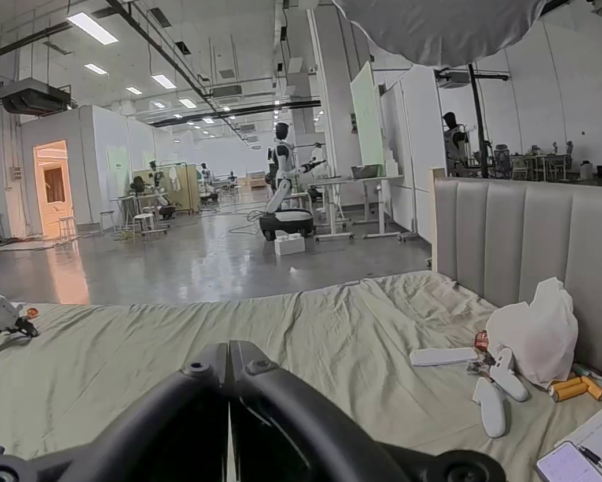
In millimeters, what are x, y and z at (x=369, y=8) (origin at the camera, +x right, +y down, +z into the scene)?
(295, -834, 1006)

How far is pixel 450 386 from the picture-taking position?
0.593 metres

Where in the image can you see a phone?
(577, 481)

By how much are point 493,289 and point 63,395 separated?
1.133 m

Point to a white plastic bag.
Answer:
[536,333]

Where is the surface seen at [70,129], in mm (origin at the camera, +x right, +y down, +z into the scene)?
(-5074, -2423, 5768)

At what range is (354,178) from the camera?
3.942 meters

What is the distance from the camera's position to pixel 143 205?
20.278ft

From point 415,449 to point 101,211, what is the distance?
7.277 meters

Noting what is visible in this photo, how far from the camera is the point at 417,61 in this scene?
113.4cm

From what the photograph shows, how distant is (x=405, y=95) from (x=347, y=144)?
2.539m

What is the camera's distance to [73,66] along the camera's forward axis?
5826 millimetres

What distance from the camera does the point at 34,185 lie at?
5714 mm

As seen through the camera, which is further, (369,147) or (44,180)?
(44,180)

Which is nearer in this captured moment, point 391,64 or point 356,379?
point 356,379

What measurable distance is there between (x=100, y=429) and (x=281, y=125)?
4219 millimetres

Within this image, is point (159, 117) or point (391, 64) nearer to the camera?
point (391, 64)

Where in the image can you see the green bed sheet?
(99, 378)

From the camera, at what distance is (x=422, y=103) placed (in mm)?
2792

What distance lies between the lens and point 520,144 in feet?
25.914
